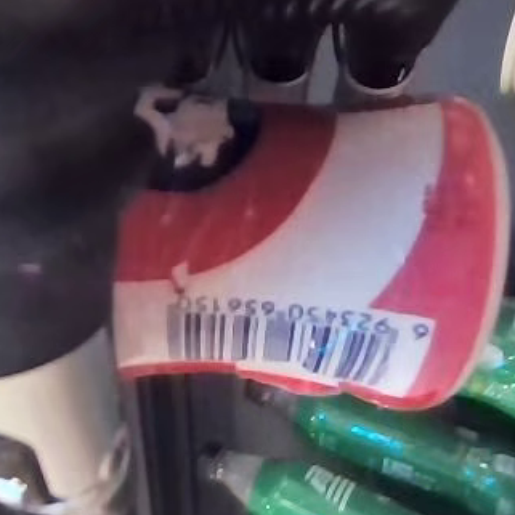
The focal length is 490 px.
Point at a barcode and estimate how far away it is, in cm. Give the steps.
Position in the image: (350, 353)
Edges: (167, 337), (392, 353)
Size in the image = √((392 - 167)² + (353 - 337)²) = 226 px
Physical size ≈ 3.9 cm
Distance from the camera = focal length · physical size / size in the image = 490 · 3.9 / 226 = 8.5 cm
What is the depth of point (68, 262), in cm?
6.0
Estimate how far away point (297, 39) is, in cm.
8.5
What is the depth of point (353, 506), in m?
0.33
